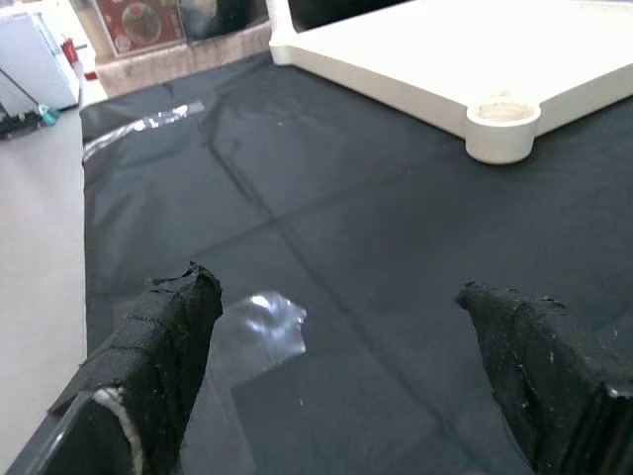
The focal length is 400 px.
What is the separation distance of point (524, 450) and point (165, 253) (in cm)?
30.7

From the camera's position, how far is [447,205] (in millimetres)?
320

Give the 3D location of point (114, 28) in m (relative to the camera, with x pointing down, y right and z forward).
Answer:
(-0.526, -0.514, 0.997)

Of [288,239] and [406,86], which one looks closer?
[288,239]

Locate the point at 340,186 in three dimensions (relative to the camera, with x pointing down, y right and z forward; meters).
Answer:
(-0.047, 0.019, 0.370)

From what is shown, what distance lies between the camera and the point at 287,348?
23.6 centimetres

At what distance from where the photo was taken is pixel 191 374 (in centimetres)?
8.2

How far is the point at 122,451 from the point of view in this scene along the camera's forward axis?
60 mm

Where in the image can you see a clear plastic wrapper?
[259,328]

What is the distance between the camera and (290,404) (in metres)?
0.208

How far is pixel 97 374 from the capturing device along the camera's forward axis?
6.0 cm

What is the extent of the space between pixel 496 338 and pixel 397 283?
0.176 m

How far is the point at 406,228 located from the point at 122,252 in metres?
0.241

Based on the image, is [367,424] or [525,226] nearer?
[367,424]

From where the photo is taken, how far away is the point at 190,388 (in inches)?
3.21

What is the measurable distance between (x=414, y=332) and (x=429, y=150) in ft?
0.726

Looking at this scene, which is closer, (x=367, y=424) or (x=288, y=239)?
(x=367, y=424)

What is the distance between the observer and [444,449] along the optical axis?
17.8 centimetres
